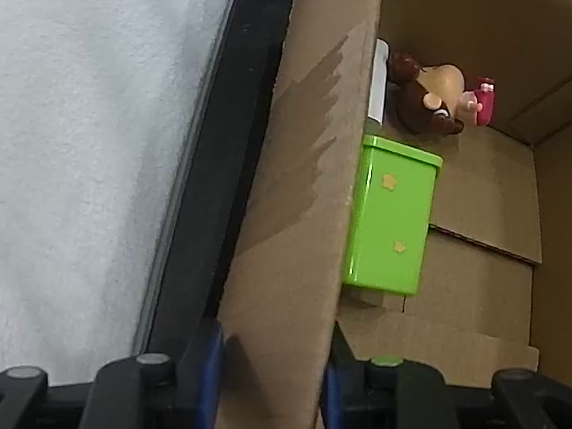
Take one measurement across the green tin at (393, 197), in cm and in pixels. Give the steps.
Physical size ≈ 5.2 cm
Opposite edges: (376, 292), (404, 144)
Size in the image = √((404 - 376)² + (292 - 144)²) = 151 px
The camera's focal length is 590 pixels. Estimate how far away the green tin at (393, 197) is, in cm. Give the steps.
Distance from the camera = focal length · physical size / size in the image = 590 · 5.2 / 151 = 20.3 cm
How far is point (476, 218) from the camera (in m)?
0.274
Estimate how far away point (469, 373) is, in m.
0.230
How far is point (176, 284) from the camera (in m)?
0.220
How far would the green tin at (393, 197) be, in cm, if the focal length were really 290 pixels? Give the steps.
Distance from the camera = focal length · physical size / size in the image = 290 · 5.2 / 151 = 10.0 cm
